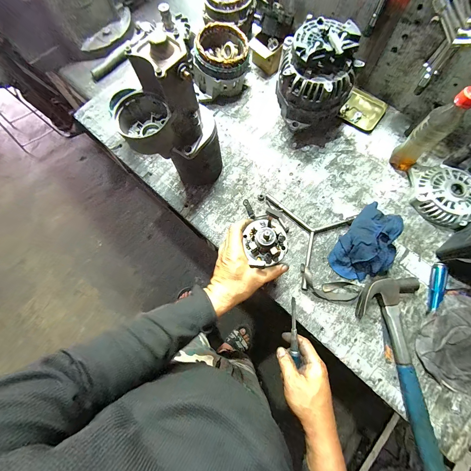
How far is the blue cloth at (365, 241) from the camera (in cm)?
46.7
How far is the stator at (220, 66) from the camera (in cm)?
59.1
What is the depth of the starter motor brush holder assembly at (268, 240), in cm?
37.1
